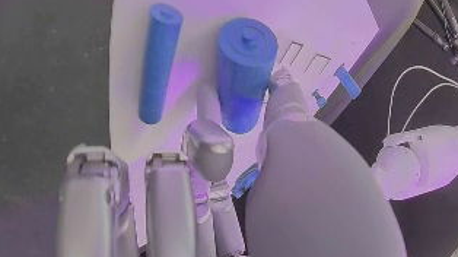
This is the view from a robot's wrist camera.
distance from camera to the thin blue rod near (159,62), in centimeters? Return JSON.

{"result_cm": 7.7}

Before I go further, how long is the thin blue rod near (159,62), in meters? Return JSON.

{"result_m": 0.049}

